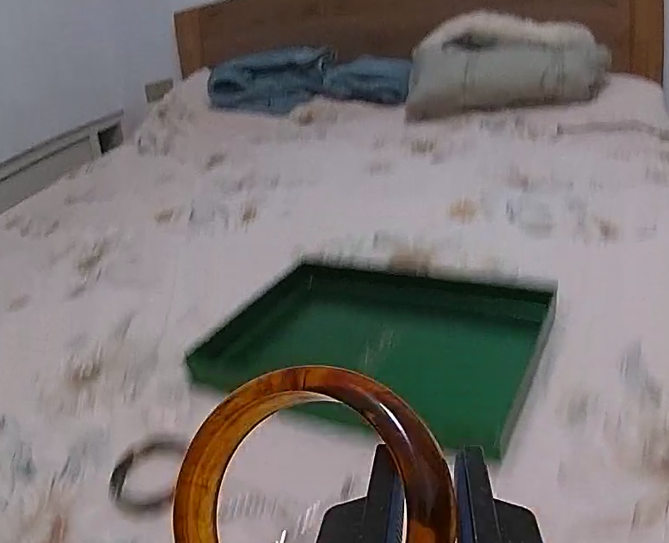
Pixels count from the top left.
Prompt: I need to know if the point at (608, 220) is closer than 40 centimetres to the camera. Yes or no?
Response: No.

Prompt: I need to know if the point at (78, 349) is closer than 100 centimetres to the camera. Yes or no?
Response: Yes.

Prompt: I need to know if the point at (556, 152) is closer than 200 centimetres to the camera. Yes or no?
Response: Yes.

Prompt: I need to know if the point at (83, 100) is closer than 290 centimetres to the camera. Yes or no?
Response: Yes.

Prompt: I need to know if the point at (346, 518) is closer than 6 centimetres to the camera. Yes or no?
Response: No.

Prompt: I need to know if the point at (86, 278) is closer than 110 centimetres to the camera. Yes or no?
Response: Yes.

